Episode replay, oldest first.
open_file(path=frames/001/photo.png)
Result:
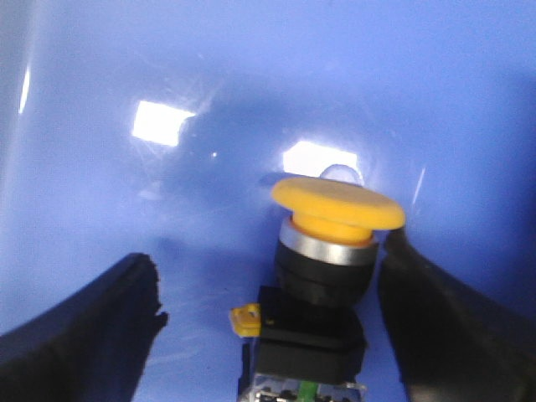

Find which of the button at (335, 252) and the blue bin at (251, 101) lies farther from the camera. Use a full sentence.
Between the button at (335, 252) and the blue bin at (251, 101), the greater distance from the camera belongs to the blue bin.

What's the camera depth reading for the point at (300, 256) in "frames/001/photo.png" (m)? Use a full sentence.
The point at (300, 256) in "frames/001/photo.png" has a depth from the camera of 0.115 metres.

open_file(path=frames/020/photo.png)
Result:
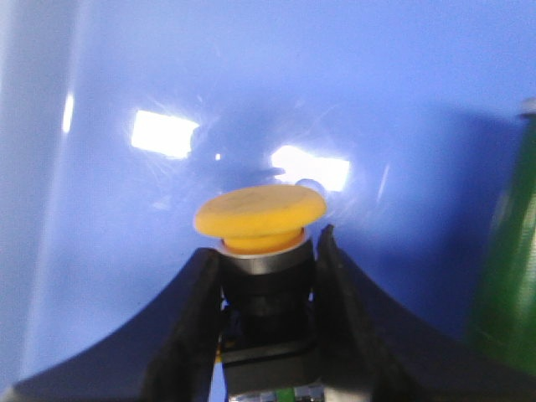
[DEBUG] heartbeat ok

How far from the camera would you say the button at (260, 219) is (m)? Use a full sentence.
The picture puts the button at (260, 219) at a depth of 0.107 metres.

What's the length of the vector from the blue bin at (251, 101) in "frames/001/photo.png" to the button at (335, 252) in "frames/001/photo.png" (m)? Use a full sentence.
The blue bin at (251, 101) in "frames/001/photo.png" and the button at (335, 252) in "frames/001/photo.png" are 0.057 metres apart.

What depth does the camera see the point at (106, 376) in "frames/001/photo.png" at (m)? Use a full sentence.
The z-distance from the camera to the point at (106, 376) in "frames/001/photo.png" is 0.085 metres.

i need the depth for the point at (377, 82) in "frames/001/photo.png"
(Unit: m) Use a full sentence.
The point at (377, 82) in "frames/001/photo.png" is at a depth of 0.134 metres.

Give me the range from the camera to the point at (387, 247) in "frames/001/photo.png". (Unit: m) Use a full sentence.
The point at (387, 247) in "frames/001/photo.png" has a depth from the camera of 0.138 metres.

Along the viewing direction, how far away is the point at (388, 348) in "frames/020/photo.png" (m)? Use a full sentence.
The depth of the point at (388, 348) in "frames/020/photo.png" is 0.064 metres.

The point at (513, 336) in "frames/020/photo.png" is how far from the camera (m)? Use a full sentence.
The distance from the camera to the point at (513, 336) in "frames/020/photo.png" is 0.120 metres.

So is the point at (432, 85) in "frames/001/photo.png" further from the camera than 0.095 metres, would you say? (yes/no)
yes

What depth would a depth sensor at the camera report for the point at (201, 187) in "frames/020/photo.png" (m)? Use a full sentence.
The distance from the camera to the point at (201, 187) in "frames/020/photo.png" is 0.181 metres.

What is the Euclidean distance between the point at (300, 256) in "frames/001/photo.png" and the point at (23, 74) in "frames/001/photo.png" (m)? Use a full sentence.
In the real scene, the point at (300, 256) in "frames/001/photo.png" and the point at (23, 74) in "frames/001/photo.png" are separated by 0.100 metres, point to point.

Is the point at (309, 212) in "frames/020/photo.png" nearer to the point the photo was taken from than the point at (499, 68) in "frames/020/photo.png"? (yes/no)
yes

